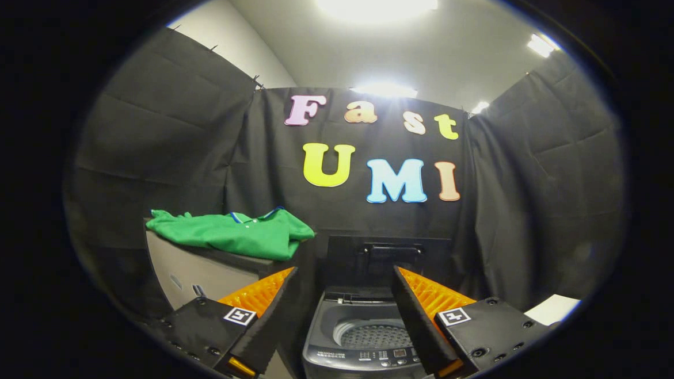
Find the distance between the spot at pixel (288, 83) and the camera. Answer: 1770 millimeters.
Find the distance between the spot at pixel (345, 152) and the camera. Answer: 1137 millimeters.
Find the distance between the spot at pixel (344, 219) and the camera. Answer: 1043 millimeters.
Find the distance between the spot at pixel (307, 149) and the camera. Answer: 1120 millimeters.
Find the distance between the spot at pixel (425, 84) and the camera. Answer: 1857 millimeters.
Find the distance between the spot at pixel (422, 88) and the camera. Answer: 1973 millimeters.
